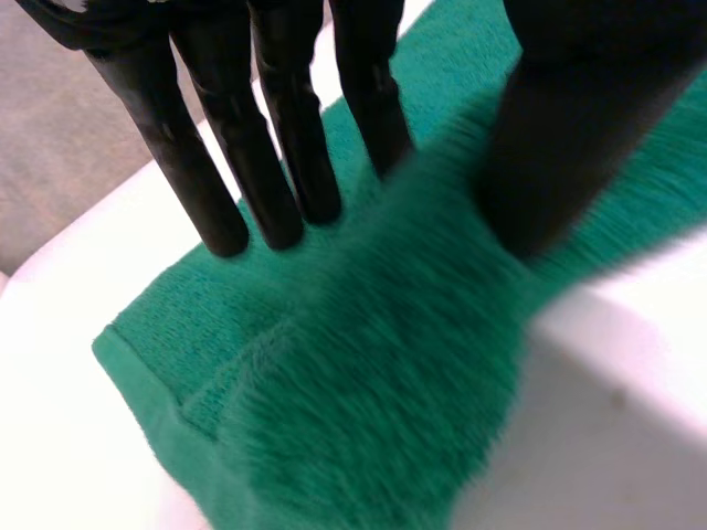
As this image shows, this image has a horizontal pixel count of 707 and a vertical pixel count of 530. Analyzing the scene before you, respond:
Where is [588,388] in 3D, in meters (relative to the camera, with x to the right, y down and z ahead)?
(0.054, 0.028, 0.100)

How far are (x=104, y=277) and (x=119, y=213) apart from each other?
140 mm

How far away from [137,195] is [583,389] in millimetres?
475

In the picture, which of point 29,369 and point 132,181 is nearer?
point 29,369

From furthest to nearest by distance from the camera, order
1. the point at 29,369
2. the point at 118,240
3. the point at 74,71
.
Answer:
the point at 74,71 > the point at 118,240 > the point at 29,369

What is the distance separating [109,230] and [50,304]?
9.5 cm

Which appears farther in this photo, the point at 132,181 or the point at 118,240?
the point at 132,181

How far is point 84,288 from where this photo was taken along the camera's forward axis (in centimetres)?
34.7

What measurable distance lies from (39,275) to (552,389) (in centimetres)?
50.9

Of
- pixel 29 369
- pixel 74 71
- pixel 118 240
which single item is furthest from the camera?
pixel 74 71

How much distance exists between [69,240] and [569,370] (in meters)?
0.539

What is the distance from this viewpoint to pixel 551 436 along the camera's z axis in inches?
3.90

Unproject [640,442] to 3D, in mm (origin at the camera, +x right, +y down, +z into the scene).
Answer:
(60, 36, 90)

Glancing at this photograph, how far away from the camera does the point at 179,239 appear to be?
12.30 inches

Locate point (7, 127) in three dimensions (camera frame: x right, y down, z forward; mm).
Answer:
(-388, -158, 481)

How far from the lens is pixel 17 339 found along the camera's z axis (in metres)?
0.341

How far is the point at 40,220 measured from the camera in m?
0.527

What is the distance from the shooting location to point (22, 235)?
52.5 cm

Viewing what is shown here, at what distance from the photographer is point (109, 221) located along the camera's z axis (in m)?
0.450

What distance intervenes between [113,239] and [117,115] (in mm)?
210

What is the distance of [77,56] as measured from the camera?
0.486m

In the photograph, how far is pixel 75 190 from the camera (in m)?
0.533
